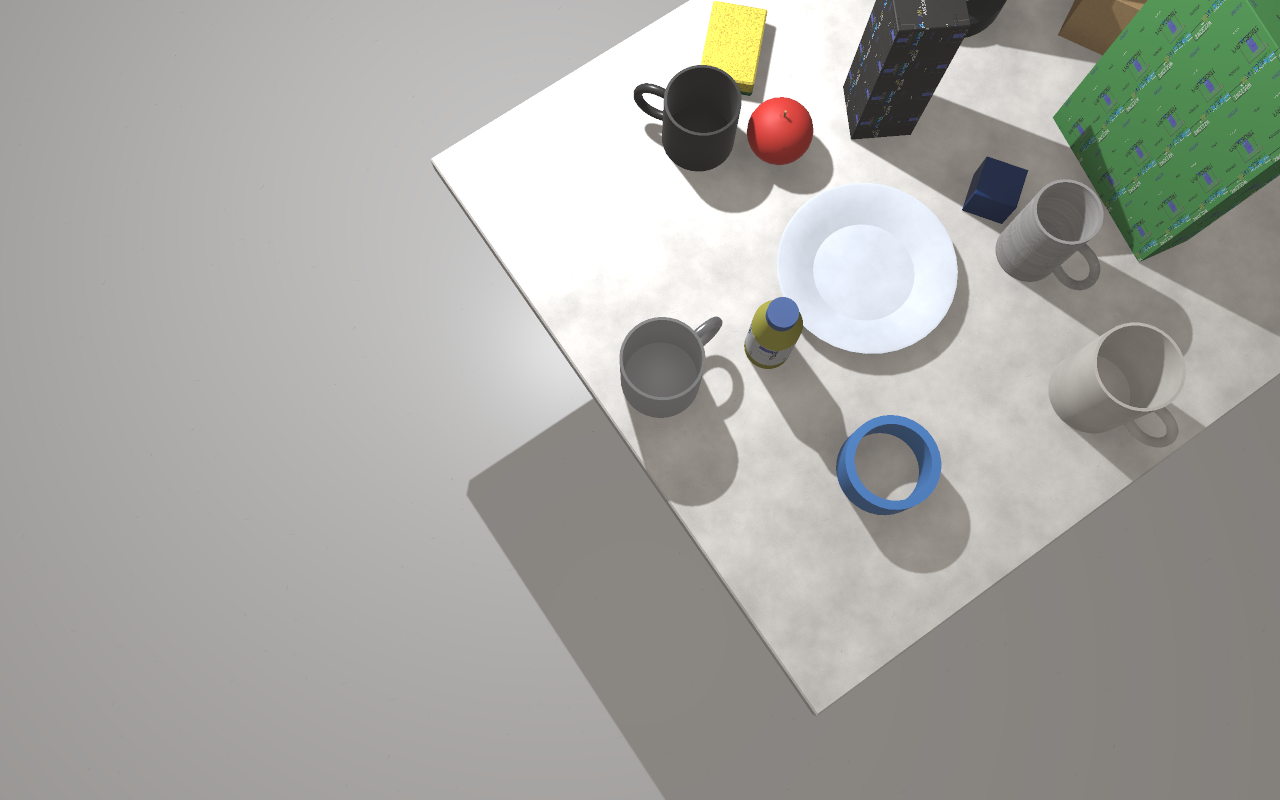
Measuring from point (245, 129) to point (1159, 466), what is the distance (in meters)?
1.648

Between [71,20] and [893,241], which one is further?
[71,20]

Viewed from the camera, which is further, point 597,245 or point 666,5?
point 666,5

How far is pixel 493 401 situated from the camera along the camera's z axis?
5.493 feet

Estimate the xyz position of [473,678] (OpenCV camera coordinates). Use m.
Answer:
(-0.258, 0.432, 1.577)

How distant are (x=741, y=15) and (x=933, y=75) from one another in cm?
24.1

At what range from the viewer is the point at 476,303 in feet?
5.616

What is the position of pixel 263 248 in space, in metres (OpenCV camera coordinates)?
(-0.641, -0.258, 1.732)

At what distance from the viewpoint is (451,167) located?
1.113m

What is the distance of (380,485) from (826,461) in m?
0.860

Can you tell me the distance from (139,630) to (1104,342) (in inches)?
56.53

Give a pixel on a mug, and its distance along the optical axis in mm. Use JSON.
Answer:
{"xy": [664, 364], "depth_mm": 1060}

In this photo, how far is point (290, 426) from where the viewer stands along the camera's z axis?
1664 millimetres

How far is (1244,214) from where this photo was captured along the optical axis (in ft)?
3.623

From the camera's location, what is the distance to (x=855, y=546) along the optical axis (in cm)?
102.3

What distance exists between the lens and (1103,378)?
1.059 meters

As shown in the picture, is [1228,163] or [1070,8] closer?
[1228,163]

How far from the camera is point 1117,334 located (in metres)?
0.992
